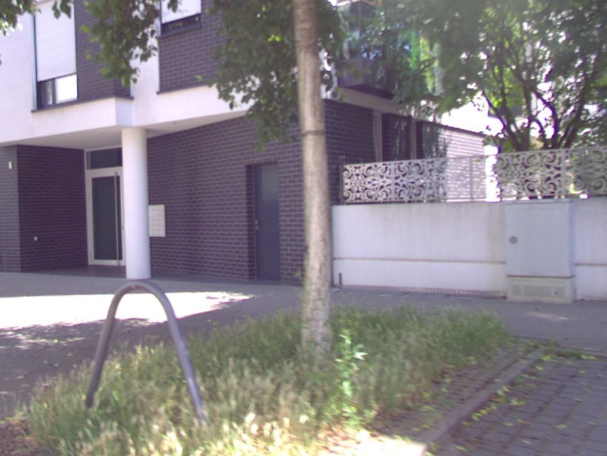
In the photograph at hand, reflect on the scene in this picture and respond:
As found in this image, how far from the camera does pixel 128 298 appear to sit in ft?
33.2

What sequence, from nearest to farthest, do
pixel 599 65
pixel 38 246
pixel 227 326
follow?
pixel 227 326
pixel 599 65
pixel 38 246

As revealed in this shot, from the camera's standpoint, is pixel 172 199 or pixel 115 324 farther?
pixel 172 199

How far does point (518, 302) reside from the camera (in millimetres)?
9250

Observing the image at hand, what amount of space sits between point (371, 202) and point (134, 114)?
5.18m

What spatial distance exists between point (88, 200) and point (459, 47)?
13512mm

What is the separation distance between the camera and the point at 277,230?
12.2 metres

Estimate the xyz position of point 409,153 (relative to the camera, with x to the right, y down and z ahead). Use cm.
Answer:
(198, -141, 1381)

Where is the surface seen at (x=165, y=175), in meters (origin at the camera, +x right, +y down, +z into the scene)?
(-3.08, -1.14, 14.92)

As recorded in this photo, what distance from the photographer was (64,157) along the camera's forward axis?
651 inches

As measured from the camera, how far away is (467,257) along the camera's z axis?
33.8ft

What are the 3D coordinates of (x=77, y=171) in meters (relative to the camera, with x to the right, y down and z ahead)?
(-5.84, -1.43, 16.90)

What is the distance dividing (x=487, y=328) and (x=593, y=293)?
11.3 feet

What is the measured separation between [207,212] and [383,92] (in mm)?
4032

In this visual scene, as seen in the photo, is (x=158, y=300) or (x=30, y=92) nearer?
(x=158, y=300)

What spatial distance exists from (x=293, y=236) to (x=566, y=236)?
4.10 m

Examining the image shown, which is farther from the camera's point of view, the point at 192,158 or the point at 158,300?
the point at 192,158

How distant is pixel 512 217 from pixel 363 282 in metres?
2.45

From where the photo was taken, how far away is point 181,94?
12.5 meters

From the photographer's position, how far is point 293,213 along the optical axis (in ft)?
38.1

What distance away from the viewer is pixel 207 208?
1360 centimetres

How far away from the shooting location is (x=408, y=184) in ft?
45.3

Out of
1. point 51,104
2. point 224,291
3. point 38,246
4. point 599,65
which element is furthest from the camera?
point 38,246
